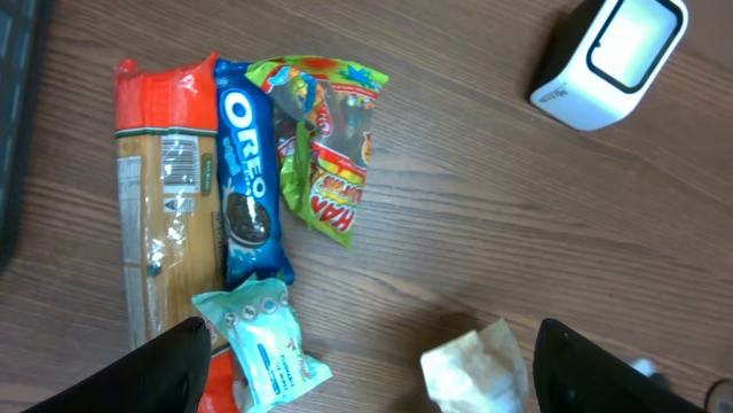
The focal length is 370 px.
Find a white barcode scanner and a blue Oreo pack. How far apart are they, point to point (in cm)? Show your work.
White barcode scanner: pixel (620, 34), depth ≈ 35.0 cm
Blue Oreo pack: pixel (245, 143), depth ≈ 30.3 cm
Difference across the image ≈ 35.7 cm
Depth difference = 35.0 - 30.3 = 4.7 cm
Straight-line distance = sqrt(difference across the image^2 + depth difference^2) = sqrt(35.7^2 + 4.7^2) = 36.0 cm
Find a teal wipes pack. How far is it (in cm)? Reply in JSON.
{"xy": [250, 313], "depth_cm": 29.3}
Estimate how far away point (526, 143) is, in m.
0.411
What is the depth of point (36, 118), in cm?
29.8
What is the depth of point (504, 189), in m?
0.404
